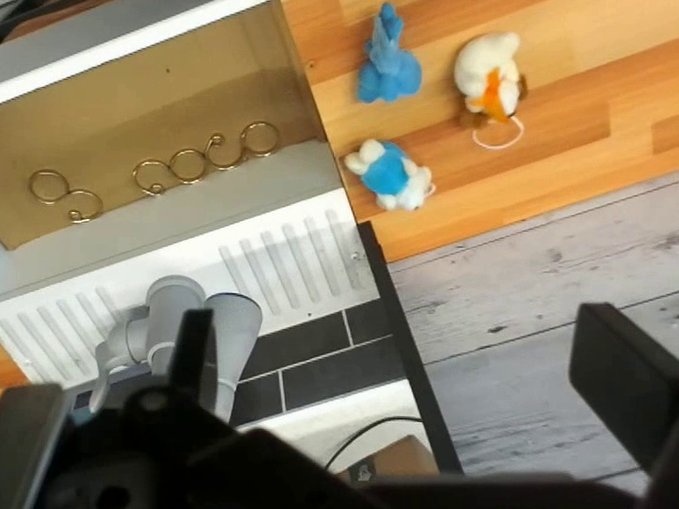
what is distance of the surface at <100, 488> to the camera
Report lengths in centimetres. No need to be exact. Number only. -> 11
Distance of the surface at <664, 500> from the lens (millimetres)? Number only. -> 87
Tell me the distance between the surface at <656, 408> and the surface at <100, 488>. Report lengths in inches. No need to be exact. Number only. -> 4
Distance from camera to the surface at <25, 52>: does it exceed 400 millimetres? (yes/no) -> yes
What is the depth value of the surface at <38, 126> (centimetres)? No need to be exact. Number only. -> 54
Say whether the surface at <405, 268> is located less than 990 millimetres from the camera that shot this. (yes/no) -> yes
